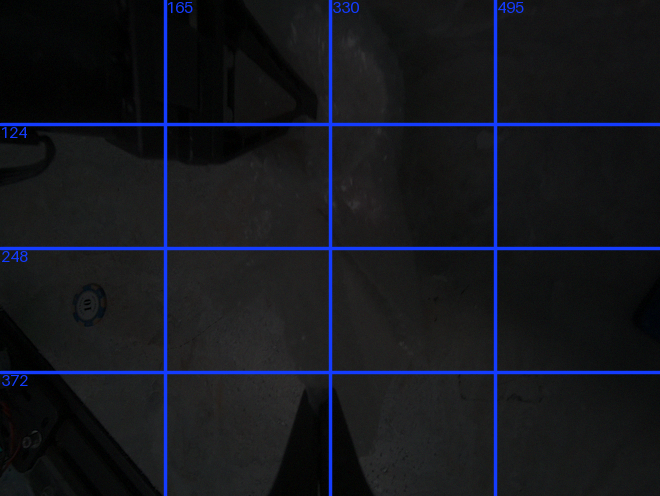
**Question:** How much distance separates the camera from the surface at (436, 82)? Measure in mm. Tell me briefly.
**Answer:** About 249 millimeters from the camera.

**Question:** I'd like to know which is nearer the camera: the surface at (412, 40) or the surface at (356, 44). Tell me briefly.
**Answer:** Closer: the surface at (356, 44)

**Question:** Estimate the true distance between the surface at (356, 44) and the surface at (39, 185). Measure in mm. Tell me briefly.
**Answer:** ~379 millimeters

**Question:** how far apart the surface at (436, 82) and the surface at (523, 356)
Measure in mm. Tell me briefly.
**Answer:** The distance is about 219 millimeters.

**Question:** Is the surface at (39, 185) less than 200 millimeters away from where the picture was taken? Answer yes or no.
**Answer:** no

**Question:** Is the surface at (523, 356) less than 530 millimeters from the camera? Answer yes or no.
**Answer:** yes

